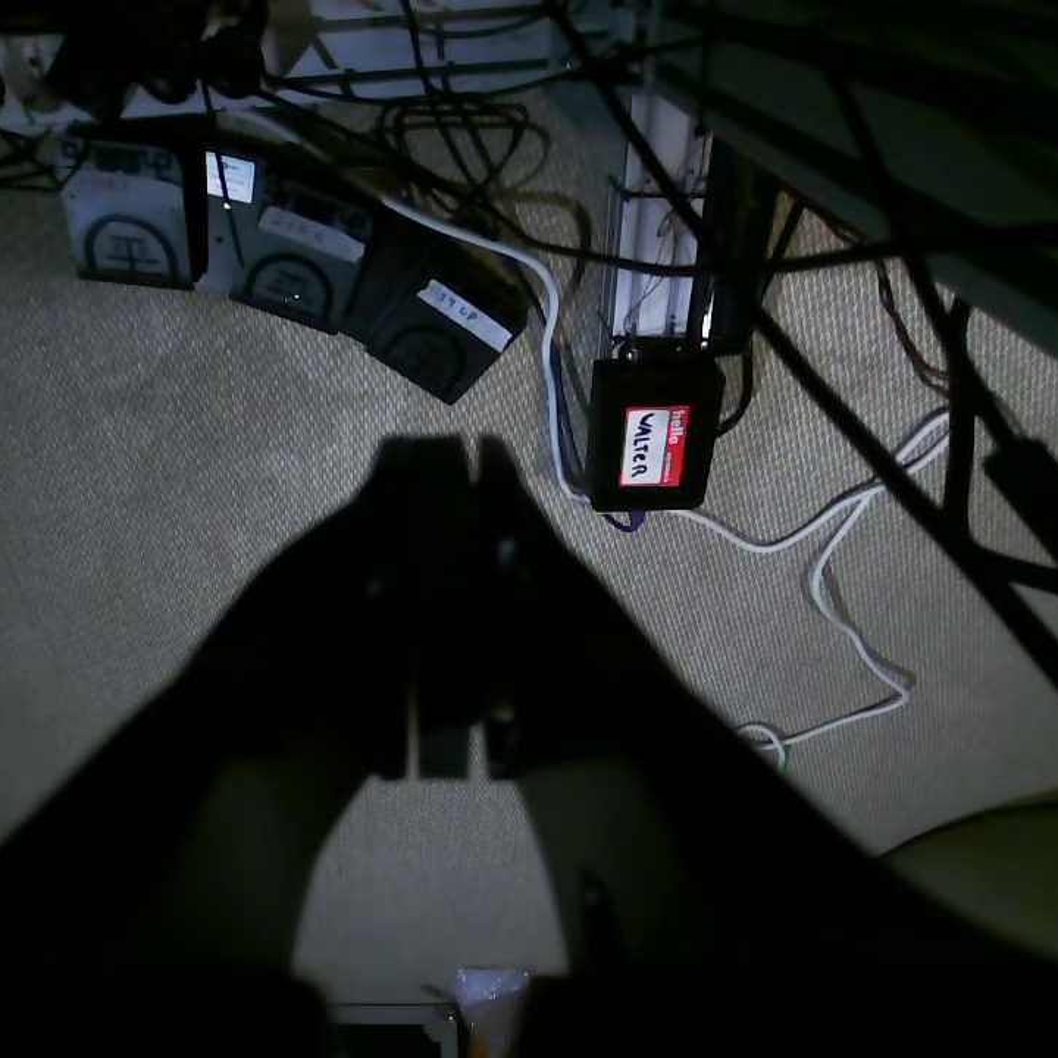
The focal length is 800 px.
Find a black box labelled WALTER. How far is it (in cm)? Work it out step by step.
Location: (654, 443)
Opposite edges: (589, 433), (714, 433)
Size in pixels = 714 - 589 = 125 px
Physical size ~ 10.3 cm
Distance from the camera = focal length * physical size / size in pixels = 800 * 10.3 / 125 = 65.9 cm
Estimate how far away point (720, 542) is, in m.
0.845
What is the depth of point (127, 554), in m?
0.831
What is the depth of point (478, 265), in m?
0.646
